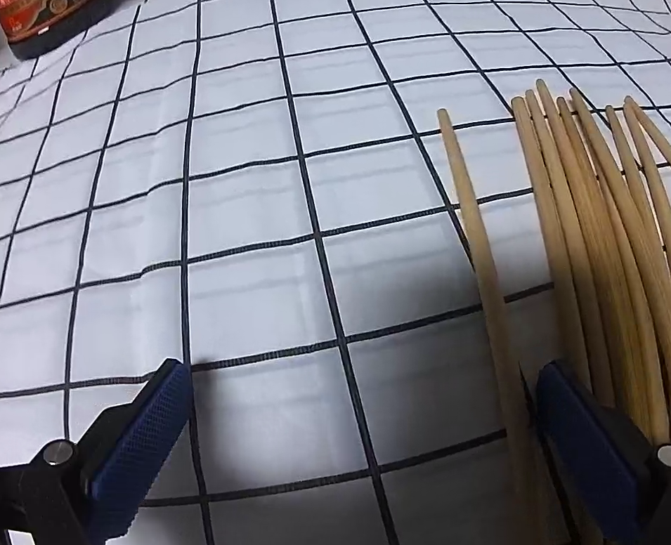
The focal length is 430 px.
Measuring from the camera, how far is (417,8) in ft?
0.742

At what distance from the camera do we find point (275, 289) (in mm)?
138

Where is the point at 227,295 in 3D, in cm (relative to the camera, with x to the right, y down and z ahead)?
(-3.5, 0.8, 13.8)

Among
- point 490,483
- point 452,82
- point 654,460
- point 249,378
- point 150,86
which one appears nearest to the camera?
point 654,460

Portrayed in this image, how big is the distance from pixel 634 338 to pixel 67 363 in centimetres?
19.1

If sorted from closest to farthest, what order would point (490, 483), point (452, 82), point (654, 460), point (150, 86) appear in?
point (654, 460) < point (490, 483) < point (452, 82) < point (150, 86)

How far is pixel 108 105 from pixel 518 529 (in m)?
0.260

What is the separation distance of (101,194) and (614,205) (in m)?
0.213

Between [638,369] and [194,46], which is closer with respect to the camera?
[638,369]

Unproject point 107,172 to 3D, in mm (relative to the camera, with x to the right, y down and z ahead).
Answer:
(-106, -44, 175)

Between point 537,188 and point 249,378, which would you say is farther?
point 537,188

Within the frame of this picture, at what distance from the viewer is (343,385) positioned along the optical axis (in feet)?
0.394

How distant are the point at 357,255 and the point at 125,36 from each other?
227 millimetres

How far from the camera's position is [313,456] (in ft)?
0.362

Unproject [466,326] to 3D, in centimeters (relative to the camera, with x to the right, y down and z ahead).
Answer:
(4.0, 1.7, 12.6)

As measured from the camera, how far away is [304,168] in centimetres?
16.4

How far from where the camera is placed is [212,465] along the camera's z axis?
11.0cm

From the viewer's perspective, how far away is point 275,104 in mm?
186

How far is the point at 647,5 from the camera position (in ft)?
0.778

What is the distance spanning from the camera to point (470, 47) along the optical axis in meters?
0.202

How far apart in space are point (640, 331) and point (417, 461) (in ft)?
0.271

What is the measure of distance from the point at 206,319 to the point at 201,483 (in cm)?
5.2

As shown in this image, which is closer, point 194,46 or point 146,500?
point 146,500
